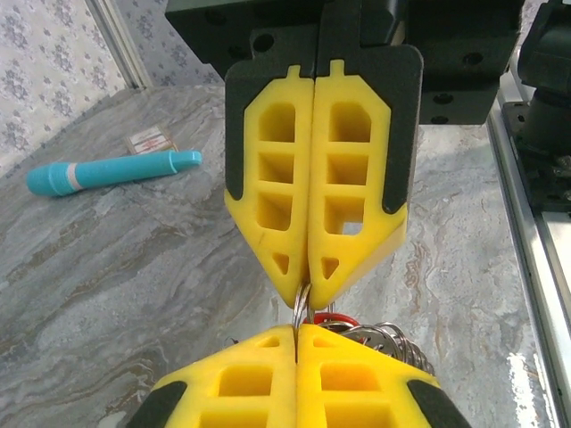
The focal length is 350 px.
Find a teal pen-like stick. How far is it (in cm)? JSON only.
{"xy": [60, 178], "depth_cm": 46.3}
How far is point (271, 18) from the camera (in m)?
0.099
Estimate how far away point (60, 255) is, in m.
0.399
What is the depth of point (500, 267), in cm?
29.3
